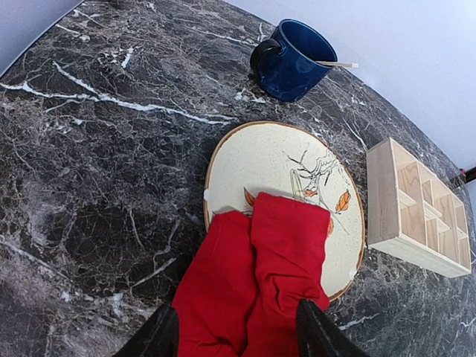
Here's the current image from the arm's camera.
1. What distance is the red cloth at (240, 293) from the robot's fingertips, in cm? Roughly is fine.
11 cm.
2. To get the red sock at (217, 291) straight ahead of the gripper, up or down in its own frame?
Down.
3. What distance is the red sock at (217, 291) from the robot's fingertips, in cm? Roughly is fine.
11 cm.
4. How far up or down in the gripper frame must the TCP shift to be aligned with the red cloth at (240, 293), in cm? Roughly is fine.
Down 8 cm.
